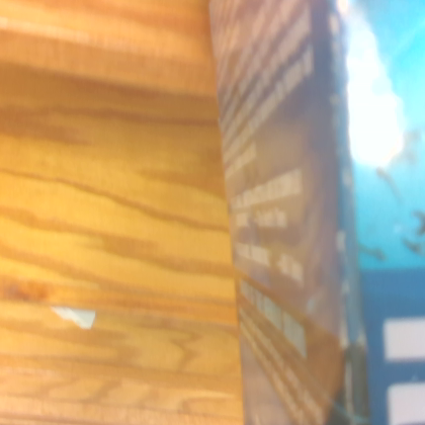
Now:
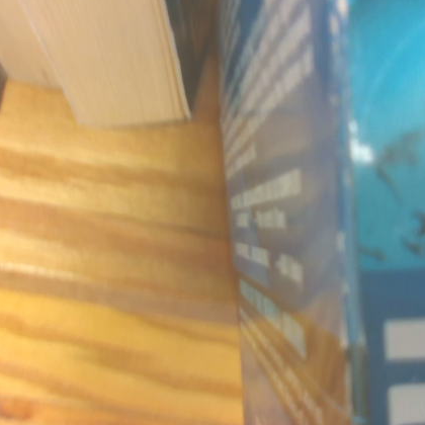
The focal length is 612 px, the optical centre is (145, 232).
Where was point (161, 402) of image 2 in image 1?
[165, 282]
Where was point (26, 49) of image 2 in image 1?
out of view
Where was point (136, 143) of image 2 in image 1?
out of view
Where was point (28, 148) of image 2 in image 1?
out of view
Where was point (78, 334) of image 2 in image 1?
[85, 224]
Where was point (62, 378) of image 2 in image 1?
[72, 264]
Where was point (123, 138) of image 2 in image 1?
out of view
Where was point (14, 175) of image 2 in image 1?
out of view
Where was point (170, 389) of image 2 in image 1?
[173, 270]
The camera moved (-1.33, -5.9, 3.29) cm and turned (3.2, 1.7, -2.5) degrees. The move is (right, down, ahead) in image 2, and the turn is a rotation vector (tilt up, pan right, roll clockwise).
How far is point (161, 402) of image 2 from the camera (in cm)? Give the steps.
Match in image 1: (165, 282)
Lens distortion: small
Corrected for the turn = (165, 282) rotated by (-3.2, -1.7, 2.5) degrees = (144, 317)
Disparity in y = 317 - 402 = -85 px
Pixels from centre = 317 - 232 = 85 px
Depth = (focal length * move down - pixels from centre * move ahead) / disparity = (612 * (-5.9) - 85 * 3.29) / (-85) = (-3610.8 - 279.65) / (-85) = -3890.45 / (-85) = 45.8 cm
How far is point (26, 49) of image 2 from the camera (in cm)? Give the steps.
Match in image 1: out of view, so can't triangulate
Estimated depth ~ 16.5 cm
